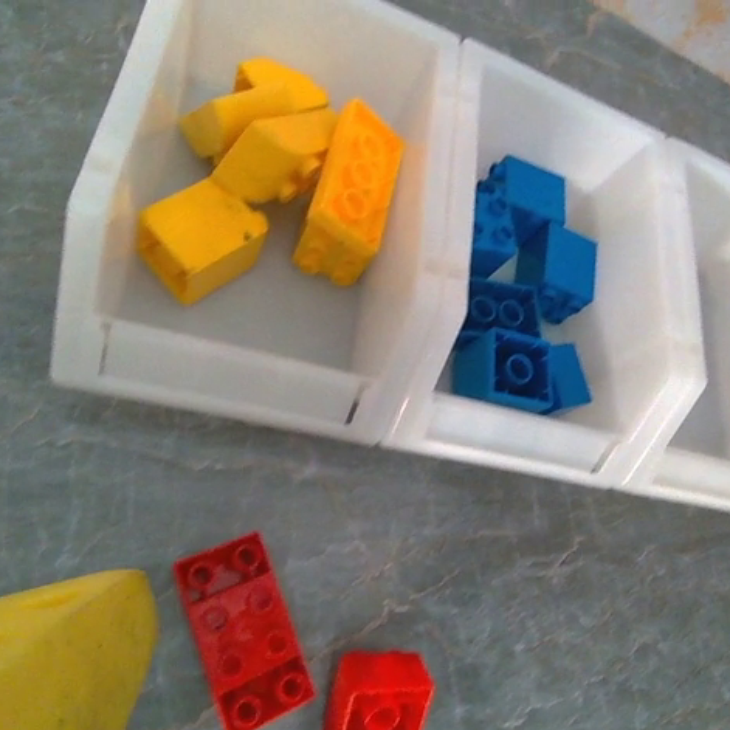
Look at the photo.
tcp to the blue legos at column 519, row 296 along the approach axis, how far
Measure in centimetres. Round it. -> About 23 centimetres along the axis.
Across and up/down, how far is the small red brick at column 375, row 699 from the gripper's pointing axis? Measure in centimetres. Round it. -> It's 3 centimetres to the left and 13 centimetres down in the gripper's frame.
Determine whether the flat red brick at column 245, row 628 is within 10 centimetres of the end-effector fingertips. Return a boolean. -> False
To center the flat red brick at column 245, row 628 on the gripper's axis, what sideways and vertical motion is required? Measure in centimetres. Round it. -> The in-plane displacement from the gripper axis to the flat red brick at column 245, row 628 amounts to 7 centimetres to the left and 10 centimetres down.
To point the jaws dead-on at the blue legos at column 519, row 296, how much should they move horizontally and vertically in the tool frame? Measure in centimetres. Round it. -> The in-plane displacement from the gripper axis to the blue legos at column 519, row 296 amounts to 4 centimetres to the right and 3 centimetres down.
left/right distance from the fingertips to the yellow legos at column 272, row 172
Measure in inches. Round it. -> Probably 3 inches to the left.
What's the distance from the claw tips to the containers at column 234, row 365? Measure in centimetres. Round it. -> About 15 centimetres straight-line.
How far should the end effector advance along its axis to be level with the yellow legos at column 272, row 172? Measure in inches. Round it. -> 7 inches or so.
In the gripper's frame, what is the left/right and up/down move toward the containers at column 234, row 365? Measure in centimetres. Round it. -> Aligning the claw with the containers at column 234, row 365 in gripper coordinates takes 8 centimetres to the left and 2 centimetres down.
